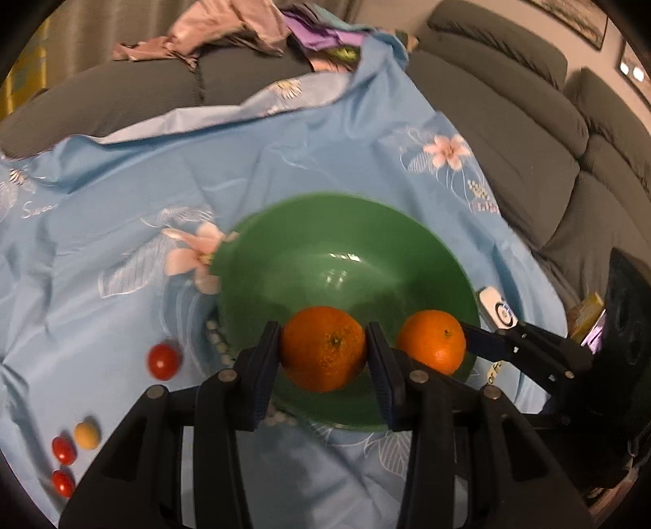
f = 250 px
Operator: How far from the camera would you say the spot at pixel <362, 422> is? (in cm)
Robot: Maybe 11.9 cm.
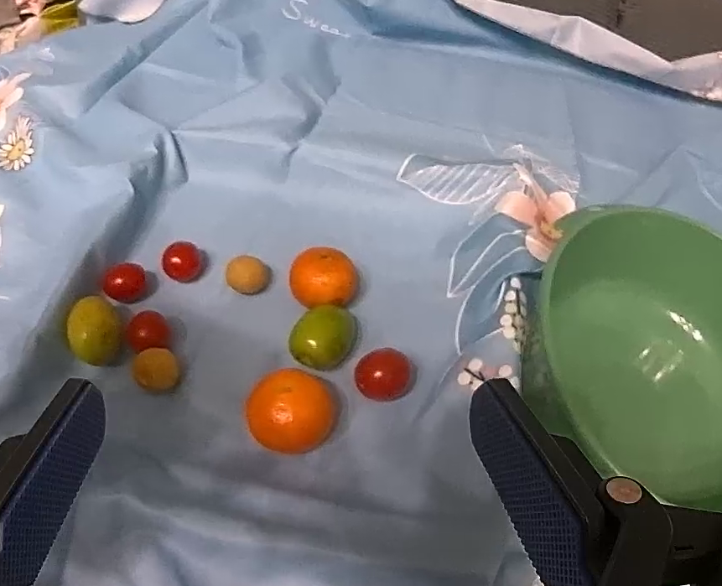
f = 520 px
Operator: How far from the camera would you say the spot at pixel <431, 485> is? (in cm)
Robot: Maybe 24.9 cm.
